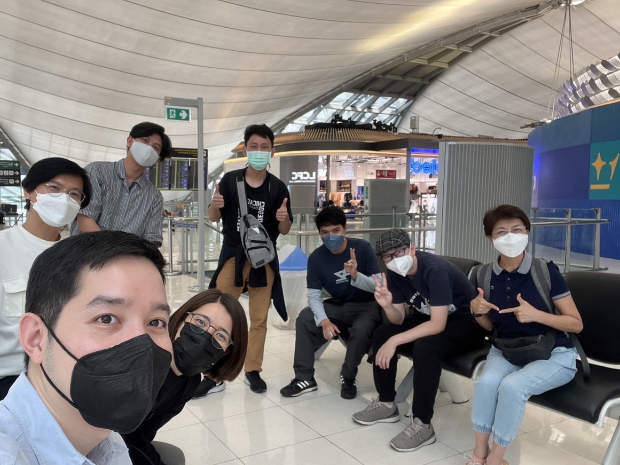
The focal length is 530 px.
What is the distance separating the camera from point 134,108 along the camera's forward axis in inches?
802

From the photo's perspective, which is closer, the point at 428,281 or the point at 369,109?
the point at 428,281

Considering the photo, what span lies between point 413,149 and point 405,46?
14.6 feet

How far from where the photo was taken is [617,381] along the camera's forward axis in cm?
244

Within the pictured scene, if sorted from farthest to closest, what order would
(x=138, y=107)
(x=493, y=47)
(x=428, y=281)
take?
(x=493, y=47), (x=138, y=107), (x=428, y=281)

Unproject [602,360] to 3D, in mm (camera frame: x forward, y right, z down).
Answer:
(2674, 1439, 632)

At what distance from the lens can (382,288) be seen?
3058 mm

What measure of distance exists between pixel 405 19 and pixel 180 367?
14777 mm

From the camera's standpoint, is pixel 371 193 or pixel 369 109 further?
pixel 369 109

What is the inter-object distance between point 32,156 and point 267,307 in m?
34.7

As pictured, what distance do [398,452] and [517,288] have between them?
105cm

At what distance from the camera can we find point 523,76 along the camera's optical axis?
3119 cm

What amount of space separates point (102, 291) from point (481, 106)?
3823 centimetres

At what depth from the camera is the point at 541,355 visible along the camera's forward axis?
247 cm

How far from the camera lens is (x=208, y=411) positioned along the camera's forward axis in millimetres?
3296

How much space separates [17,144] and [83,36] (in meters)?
21.0

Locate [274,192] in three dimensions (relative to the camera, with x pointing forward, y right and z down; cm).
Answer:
(376, -25, -28)

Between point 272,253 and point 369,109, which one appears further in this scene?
point 369,109

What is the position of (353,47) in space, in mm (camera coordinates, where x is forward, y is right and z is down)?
(17087, 1355, -5873)

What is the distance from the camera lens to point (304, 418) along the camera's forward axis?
126 inches

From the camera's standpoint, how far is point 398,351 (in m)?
3.23

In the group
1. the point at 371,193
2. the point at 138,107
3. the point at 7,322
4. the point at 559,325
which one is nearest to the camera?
the point at 7,322

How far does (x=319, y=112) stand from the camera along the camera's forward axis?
36.8 meters
